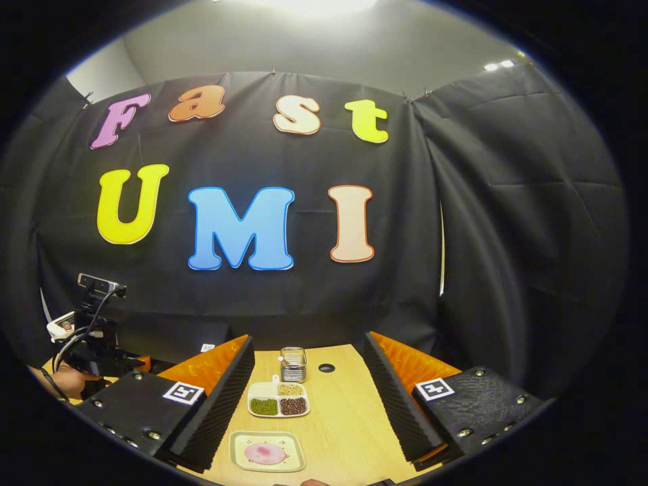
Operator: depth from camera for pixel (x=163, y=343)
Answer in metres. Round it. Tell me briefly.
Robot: I'd say 0.36 m.
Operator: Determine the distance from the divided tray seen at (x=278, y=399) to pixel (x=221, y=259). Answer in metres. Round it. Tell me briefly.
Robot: About 0.51 m, straight-line.
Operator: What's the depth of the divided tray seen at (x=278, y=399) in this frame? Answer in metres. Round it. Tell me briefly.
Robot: Maybe 0.41 m.
